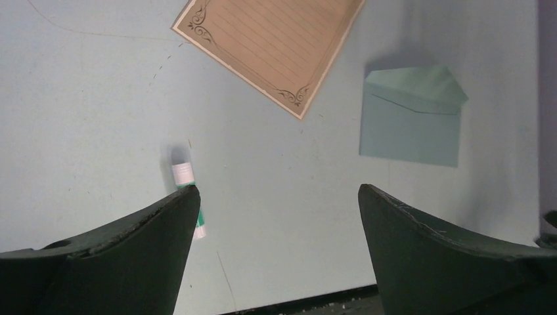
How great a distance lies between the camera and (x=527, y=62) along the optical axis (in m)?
0.596

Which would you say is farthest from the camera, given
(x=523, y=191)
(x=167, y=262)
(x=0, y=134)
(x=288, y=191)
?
(x=523, y=191)

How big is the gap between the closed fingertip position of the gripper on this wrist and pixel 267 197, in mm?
205

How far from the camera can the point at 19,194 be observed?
0.255 metres

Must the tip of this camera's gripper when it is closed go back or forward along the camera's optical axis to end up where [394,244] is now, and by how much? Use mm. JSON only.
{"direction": "back", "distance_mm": 45}

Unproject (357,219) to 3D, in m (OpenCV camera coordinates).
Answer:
(0.111, 0.089, 0.407)

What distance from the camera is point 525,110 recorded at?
1.930 feet

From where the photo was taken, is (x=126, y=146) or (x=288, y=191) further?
(x=288, y=191)

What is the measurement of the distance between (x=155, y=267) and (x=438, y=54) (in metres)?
0.542

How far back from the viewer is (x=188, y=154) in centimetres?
31.5

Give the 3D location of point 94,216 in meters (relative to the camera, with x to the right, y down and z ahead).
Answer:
(-0.184, 0.059, 0.278)

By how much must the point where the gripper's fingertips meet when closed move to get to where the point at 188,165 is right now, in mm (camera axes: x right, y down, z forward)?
(-96, -11, 150)

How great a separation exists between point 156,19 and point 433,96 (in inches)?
16.93

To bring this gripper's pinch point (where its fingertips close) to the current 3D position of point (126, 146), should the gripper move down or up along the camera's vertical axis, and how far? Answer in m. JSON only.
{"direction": "up", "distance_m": 0.031}

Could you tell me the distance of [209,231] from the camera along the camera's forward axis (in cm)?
32.2

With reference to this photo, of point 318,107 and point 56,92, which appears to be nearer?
point 56,92

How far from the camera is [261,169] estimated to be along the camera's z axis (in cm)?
35.0

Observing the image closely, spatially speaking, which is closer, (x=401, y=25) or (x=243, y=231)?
(x=243, y=231)

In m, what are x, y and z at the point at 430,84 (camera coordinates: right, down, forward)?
(0.241, -0.118, 0.452)

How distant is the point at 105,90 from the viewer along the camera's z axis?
28.4 cm

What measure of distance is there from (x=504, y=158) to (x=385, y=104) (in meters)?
0.322

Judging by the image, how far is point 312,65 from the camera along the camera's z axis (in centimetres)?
38.1

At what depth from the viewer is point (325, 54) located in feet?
1.278

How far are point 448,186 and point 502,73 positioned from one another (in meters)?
0.274

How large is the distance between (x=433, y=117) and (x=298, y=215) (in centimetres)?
29.5

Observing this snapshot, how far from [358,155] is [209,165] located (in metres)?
0.213

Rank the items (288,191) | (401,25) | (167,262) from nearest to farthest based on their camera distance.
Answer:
(167,262) < (288,191) < (401,25)
